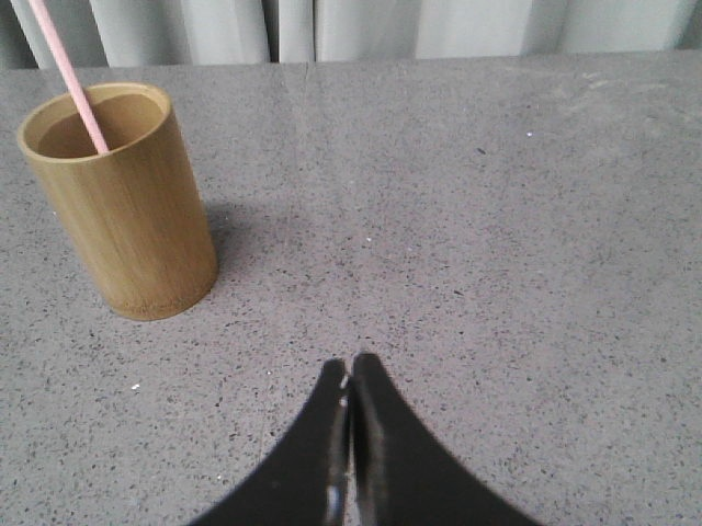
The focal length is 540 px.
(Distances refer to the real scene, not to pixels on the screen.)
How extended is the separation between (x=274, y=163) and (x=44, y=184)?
0.22 metres

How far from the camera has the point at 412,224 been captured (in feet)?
1.37

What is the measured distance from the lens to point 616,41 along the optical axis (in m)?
0.62

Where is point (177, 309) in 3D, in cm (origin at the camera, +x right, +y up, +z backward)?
(-11.2, -3.9, -35.5)

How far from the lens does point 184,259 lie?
0.34 metres

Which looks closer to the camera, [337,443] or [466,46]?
[337,443]

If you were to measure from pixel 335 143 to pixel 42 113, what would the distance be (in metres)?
0.25

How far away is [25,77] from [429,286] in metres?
0.53

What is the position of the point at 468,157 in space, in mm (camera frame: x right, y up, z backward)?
(107, 82, -479)

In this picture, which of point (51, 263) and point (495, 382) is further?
point (51, 263)

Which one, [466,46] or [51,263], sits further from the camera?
[466,46]

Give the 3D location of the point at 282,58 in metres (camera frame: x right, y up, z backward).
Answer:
(-0.075, 0.221, -0.626)

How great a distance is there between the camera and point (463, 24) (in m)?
0.62

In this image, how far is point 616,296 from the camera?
0.36 metres

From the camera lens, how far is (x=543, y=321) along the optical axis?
34.6 cm

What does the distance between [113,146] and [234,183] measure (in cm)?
13.0

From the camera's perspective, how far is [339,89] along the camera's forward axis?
1.883 feet

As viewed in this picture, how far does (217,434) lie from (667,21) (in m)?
0.62

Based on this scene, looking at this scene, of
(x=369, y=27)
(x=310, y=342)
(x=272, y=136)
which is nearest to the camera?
(x=310, y=342)

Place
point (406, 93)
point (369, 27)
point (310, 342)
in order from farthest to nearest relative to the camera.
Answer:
point (369, 27) → point (406, 93) → point (310, 342)

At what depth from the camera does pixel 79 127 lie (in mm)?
323

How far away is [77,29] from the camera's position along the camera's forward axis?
0.63 metres

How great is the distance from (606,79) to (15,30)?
2.171 feet
